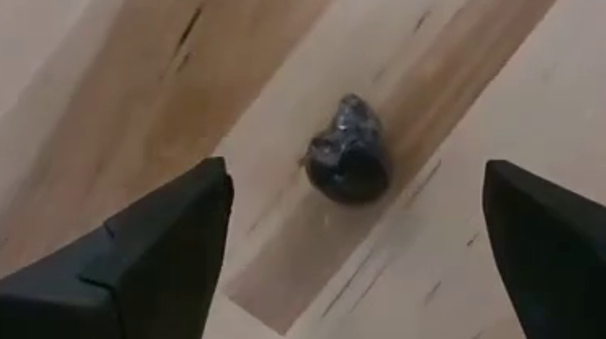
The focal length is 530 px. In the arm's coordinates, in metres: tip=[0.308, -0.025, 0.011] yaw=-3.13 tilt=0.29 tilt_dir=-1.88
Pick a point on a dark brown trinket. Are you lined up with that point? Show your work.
Dark brown trinket: at (348, 150)
Spot straight below the gripper: (352, 172)
Gap right in the image: about -0.001 m
Gap up in the image: about 0.005 m
Image right, in the arm's axes = (cos(yaw), sin(yaw)) = (cos(-3.13), sin(-3.13)) = (-1.000, -0.012)
Image up, in the arm's axes = (-sin(yaw), cos(yaw)) = (0.012, -1.000)
Move = gap right * image right + gap up * image up = -0.001 * (-1.000, -0.012) + 0.005 * (0.012, -1.000) = (0.001, -0.005) m
Target = tip + move = (0.308, -0.025) + (0.001, -0.005) = (0.309, -0.030) m
Distance to move = sqrt(0.001^2 + (-0.005)^2) = 0.005 m
Lined up (within 0.02 m)? 0.005 < 0.02, so yes
